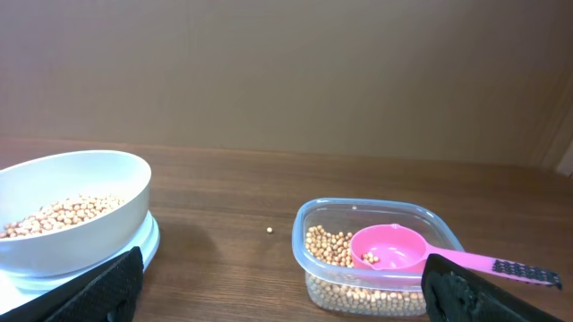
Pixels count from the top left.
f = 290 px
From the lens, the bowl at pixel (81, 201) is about 33.6 cm away.
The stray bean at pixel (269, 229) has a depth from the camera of 39.7 cm.
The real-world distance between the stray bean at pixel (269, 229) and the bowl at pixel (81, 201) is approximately 23.0 cm.
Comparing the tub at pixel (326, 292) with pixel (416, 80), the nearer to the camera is the tub at pixel (326, 292).
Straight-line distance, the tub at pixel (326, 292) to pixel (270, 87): 41.3 cm.
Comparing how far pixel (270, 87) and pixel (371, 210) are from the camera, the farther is pixel (270, 87).
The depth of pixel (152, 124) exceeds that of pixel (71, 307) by 56.2 cm.
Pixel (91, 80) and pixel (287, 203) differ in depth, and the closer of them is pixel (287, 203).
